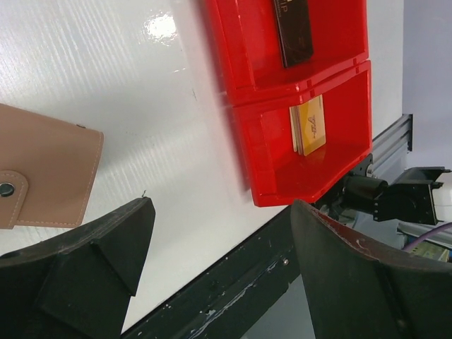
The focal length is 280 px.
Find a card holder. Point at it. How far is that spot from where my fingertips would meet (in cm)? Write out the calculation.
Where the fingertips would meet: at (220, 202), depth: about 15.0 cm
Card holder: at (49, 155), depth: about 18.6 cm
Forward = object depth - fingertip depth = 18.6 - 15.0 = 3.6 cm
Right of the fingertips: about -11.8 cm
Down from the fingertips: about -2.8 cm
Distance = sqrt(forward^2 + right^2 + down^2) = sqrt(3.6^2 + (-11.8)^2 + (-2.8)^2) = 12.7 cm
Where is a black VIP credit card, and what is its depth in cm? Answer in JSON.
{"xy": [292, 12], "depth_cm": 32.4}
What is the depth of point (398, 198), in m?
0.394
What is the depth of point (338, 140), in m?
0.395
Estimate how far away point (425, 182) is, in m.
0.370
